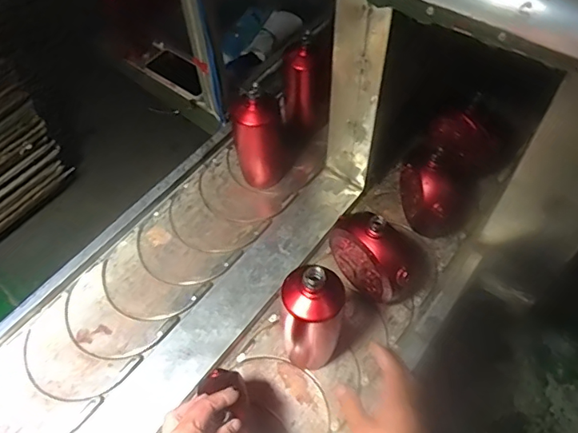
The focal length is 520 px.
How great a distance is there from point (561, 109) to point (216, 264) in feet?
1.799

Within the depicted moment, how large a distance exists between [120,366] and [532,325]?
1.139 meters

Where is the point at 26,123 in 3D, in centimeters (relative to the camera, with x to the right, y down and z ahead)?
(-75.7, -26.9, 149.4)

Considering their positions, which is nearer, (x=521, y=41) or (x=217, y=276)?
(x=521, y=41)

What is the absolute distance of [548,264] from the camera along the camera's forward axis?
0.751 m

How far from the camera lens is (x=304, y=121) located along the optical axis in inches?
39.62

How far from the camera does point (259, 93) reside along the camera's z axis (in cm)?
80.8

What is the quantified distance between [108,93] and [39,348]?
43.03 inches

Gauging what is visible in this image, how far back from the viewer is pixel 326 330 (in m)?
0.702

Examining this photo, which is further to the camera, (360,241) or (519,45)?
(360,241)

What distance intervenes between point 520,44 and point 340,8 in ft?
0.758

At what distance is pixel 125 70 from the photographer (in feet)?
5.461

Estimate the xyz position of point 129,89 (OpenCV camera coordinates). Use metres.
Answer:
(-0.536, -0.427, 1.741)

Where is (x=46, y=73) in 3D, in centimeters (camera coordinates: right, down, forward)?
(-66.4, -39.1, 141.9)

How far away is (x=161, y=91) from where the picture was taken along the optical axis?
6.065 feet

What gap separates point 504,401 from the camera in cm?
134.7

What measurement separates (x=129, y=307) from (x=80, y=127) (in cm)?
101.8

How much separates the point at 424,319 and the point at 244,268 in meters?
0.294

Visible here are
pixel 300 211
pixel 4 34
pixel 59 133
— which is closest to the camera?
pixel 300 211

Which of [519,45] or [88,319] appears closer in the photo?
[519,45]

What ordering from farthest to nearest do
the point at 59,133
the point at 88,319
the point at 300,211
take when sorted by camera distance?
the point at 59,133 > the point at 300,211 > the point at 88,319

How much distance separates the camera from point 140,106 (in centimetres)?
183.0

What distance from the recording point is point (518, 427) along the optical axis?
133.5 cm
